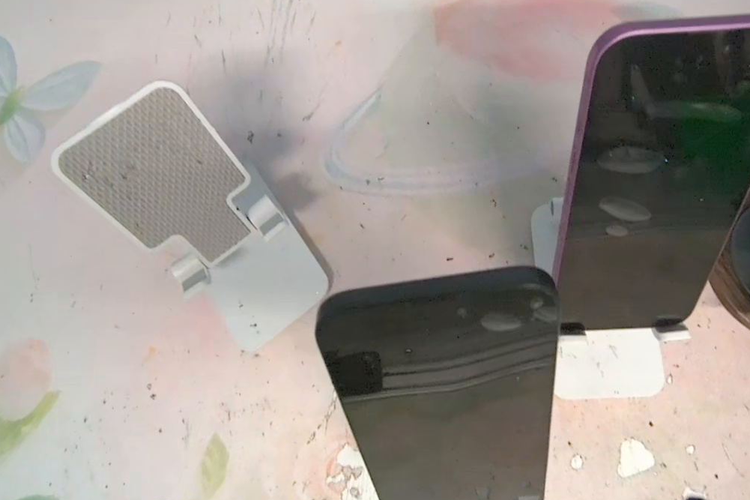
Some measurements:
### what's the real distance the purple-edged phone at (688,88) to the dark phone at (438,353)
117 mm

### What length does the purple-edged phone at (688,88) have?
147 mm

